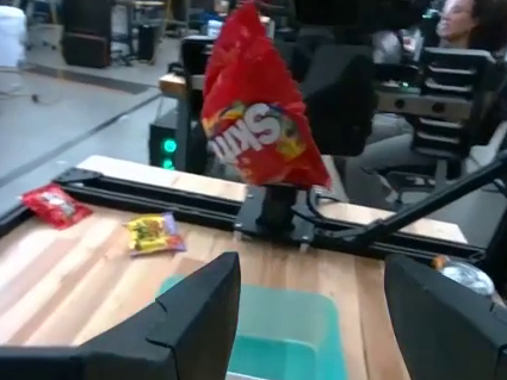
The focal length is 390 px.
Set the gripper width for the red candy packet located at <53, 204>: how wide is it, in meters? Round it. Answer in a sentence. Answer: To fit around the red candy packet located at <53, 204>, the fingers should spread 0.05 m.
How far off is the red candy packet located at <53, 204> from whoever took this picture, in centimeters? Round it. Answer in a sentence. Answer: From where the picture was taken, the red candy packet located at <53, 204> is about 59 cm away.
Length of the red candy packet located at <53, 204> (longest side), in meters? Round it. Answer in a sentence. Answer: Judging from the image, the red candy packet located at <53, 204> is about 0.08 m long.
